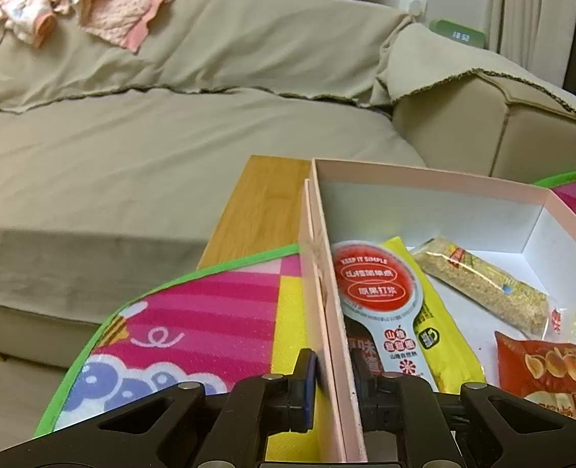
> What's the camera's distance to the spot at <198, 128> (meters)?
Its depth is about 0.663 meters.
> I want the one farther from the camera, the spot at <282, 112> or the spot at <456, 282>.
The spot at <282, 112>, I'd say.
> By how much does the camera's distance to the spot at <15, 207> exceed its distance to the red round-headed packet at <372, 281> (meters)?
0.281 meters, approximately.
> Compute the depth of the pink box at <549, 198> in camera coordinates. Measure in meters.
Around 0.251 meters.
